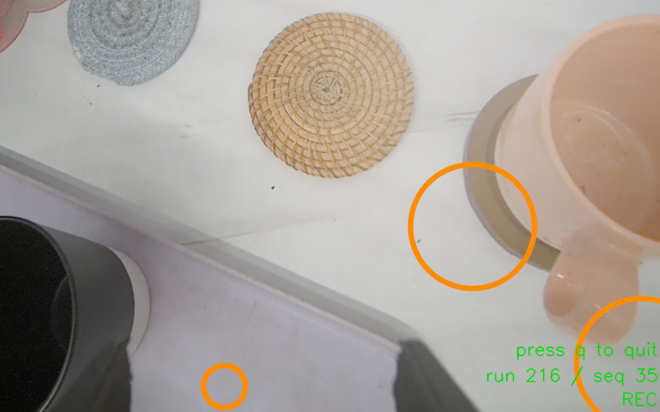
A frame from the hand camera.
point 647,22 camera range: 209 millimetres
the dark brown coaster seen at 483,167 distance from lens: 299 millimetres
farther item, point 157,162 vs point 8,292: point 157,162
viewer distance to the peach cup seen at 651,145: 279 millimetres
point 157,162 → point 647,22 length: 276 millimetres
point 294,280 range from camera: 307 millimetres
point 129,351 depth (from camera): 294 millimetres
